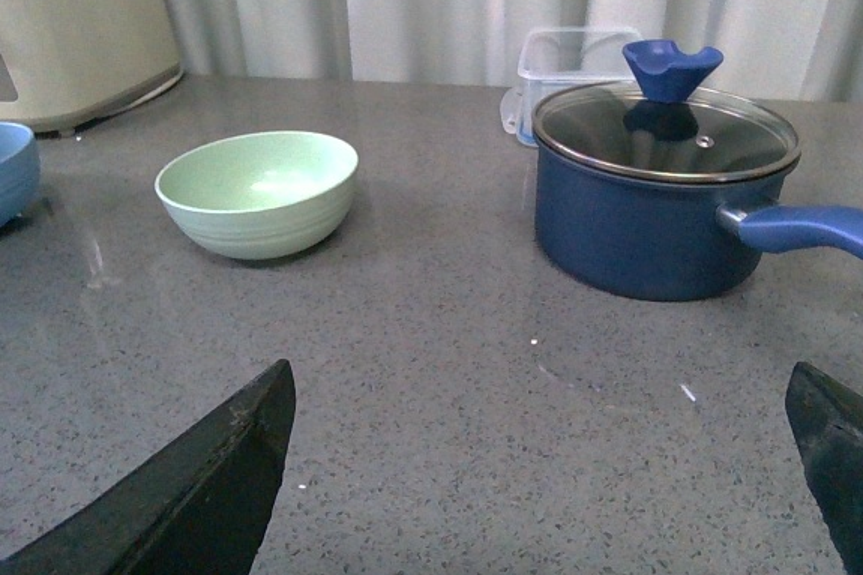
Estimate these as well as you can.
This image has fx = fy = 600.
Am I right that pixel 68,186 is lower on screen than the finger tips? no
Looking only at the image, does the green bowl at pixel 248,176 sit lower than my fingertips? no
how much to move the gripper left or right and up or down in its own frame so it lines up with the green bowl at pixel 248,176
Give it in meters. left by 0.192 / down by 0.120
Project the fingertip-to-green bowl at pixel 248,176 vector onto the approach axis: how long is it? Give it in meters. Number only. 0.356
